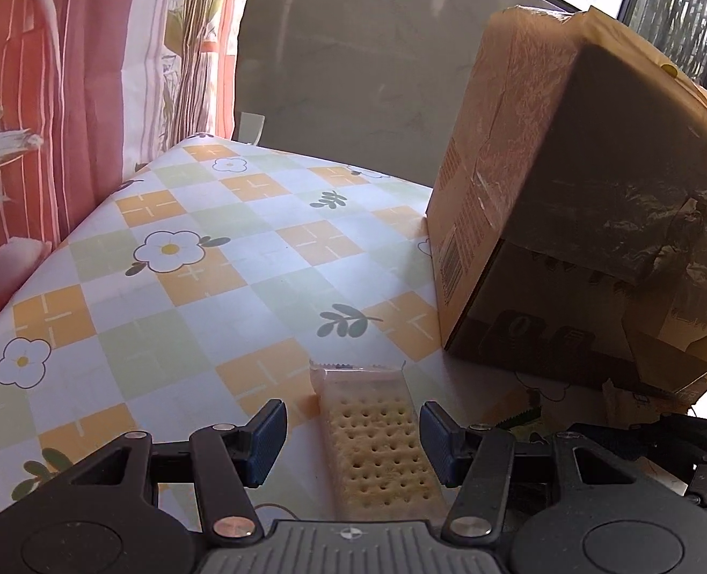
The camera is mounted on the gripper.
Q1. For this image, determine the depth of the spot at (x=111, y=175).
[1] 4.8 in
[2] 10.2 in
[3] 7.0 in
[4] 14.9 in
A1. [4] 14.9 in

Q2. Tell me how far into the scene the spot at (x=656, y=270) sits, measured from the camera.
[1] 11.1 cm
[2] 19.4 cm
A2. [2] 19.4 cm

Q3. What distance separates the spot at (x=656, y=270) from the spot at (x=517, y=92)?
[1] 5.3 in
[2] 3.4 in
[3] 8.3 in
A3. [1] 5.3 in

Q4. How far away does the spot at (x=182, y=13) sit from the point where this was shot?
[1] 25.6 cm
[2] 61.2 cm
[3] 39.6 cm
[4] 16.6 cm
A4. [3] 39.6 cm

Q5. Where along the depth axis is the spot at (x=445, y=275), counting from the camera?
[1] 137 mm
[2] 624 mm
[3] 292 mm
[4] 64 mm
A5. [3] 292 mm

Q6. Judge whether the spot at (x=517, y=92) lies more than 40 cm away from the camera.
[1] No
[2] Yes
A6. [1] No

